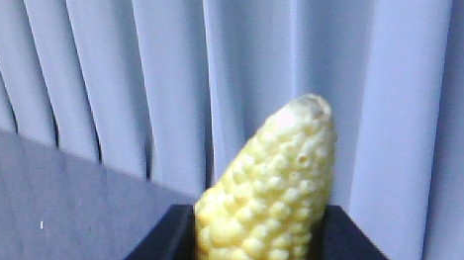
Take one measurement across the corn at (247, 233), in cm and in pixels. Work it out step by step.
Physical size ≈ 2.5 cm
Edges: (196, 227), (315, 242)
Size in the image = √((315 − 196)² + (242 − 227)²) = 120 px
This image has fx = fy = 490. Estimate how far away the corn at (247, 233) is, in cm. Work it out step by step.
Depth = focal length × physical size / size in the image = 490 × 2.5 / 120 = 10.2 cm
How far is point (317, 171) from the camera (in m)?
0.102
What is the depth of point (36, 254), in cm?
71.8
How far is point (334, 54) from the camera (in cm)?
58.9
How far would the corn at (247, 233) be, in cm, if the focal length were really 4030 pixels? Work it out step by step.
Depth = focal length × physical size / size in the image = 4030 × 2.5 / 120 = 84.0 cm
